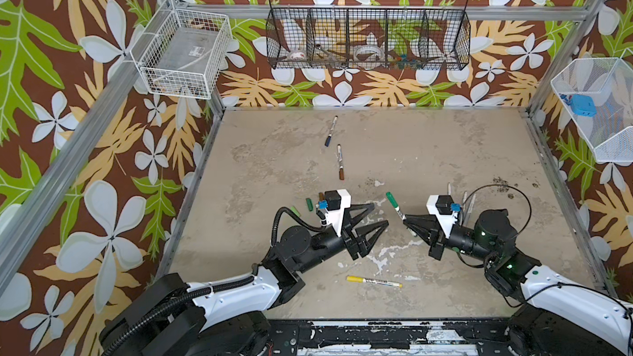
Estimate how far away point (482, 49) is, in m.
1.065
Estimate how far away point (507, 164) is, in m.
1.076
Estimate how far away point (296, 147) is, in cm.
111.9
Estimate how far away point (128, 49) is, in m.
0.768
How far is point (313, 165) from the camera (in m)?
1.072
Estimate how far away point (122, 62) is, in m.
0.745
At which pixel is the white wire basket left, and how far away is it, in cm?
(181, 52), 87.2 cm
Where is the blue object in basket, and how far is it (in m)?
(581, 105), 0.869 m
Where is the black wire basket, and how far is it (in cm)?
(310, 32), 97.6 cm
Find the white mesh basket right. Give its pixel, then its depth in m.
(626, 113), 0.821 m
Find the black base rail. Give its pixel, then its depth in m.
(329, 340), 0.763 m
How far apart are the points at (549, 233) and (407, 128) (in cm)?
53.6
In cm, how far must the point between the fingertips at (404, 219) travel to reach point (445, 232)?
10.7
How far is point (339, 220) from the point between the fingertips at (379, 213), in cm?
11.0
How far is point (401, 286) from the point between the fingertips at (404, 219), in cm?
20.2
